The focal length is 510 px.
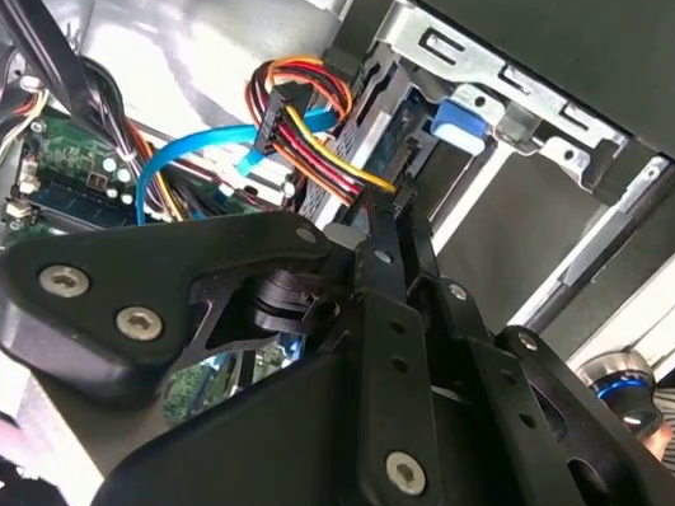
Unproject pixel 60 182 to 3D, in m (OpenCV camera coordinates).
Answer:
(-0.166, -0.042, 0.306)

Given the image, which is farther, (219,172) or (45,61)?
(219,172)

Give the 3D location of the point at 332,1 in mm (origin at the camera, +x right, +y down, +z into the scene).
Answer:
(-1, -62, 125)

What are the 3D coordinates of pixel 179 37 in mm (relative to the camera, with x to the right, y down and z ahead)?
(-88, -121, 285)

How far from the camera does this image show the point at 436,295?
123mm

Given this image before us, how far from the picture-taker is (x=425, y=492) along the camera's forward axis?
61mm

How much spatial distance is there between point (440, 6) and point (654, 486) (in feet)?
0.366

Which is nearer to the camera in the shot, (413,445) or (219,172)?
(413,445)

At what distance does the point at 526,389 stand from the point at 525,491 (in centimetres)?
2.5

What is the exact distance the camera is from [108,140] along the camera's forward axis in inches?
9.54

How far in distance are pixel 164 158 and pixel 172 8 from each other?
0.136m

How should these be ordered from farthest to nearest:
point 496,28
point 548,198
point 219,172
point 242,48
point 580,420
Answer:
point 242,48
point 219,172
point 548,198
point 496,28
point 580,420

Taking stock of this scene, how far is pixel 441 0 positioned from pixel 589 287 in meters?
0.106

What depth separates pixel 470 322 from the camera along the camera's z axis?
116 mm

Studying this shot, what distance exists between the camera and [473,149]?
15.3 centimetres

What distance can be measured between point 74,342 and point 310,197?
15.9 centimetres

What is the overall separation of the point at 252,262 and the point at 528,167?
195mm

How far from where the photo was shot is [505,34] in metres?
0.126

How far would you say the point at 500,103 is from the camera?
149mm

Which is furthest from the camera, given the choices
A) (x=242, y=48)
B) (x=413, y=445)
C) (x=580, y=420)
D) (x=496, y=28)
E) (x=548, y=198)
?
(x=242, y=48)

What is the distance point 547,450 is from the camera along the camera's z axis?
3.06 inches

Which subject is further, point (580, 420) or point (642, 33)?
point (642, 33)

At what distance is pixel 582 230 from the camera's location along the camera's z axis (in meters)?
0.174
